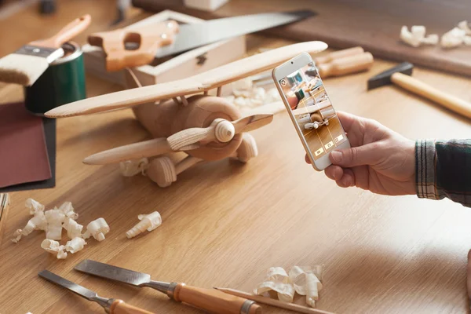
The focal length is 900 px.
Input: Taking depth into account, what's the distance between the pile of wood shavings at [56, 227] and the smartphone at [309, 109]?
Output: approximately 1.2 ft
Input: Could a parallel gripper set to 0.4 ft close around the smartphone? Reply YES or NO.
Output: YES
Input: Where along the depth axis is the wooden toy airplane, counting from the camera?
Output: approximately 4.1 ft
Input: real length of the smartphone?
Output: approximately 0.5 ft
